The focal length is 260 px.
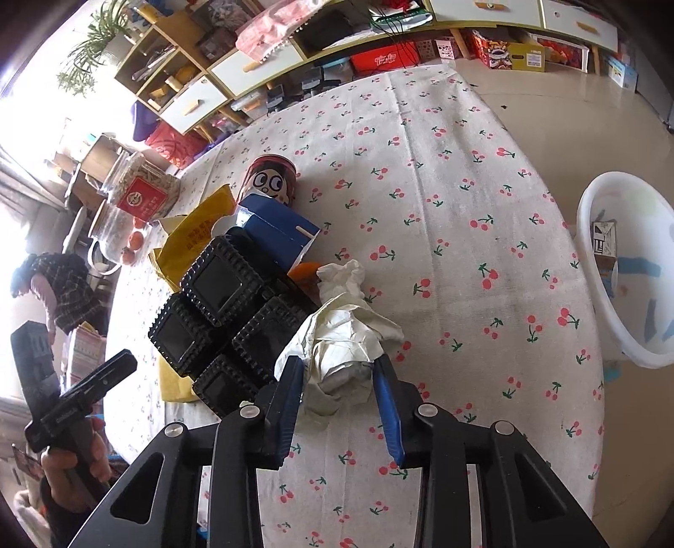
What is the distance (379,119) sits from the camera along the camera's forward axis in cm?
23.2

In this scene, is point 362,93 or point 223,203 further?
point 362,93

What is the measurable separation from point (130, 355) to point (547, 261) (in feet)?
1.124

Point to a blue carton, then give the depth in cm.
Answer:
(278, 230), 17.0 cm

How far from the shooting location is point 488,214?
0.163 m

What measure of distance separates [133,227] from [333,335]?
0.585 metres

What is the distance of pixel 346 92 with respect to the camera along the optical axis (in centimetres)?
27.7

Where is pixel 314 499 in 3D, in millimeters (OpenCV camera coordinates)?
(-19, 151, 150)

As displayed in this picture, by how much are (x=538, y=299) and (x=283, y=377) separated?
161 mm

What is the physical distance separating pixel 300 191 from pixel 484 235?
0.179 m

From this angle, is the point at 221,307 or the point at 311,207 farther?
the point at 311,207

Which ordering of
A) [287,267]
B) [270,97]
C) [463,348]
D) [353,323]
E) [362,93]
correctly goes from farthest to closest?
[270,97] > [362,93] > [287,267] > [463,348] > [353,323]

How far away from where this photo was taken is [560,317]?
0.125 metres

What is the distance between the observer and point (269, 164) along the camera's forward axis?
8.44 inches

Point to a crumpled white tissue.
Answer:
(343, 333)

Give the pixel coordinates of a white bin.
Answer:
(628, 270)

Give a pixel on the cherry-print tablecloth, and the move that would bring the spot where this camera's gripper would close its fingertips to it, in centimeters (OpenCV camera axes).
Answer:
(464, 211), offset (9.2, -10.0, 4.1)

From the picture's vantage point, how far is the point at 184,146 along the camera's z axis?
1.126m

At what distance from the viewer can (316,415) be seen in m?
0.115

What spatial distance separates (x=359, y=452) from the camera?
0.151 metres

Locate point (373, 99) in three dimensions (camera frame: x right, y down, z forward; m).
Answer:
(0.042, -0.242, 0.250)

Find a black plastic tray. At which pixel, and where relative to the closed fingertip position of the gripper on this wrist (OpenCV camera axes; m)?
(228, 312), offset (-0.070, -0.027, 0.023)
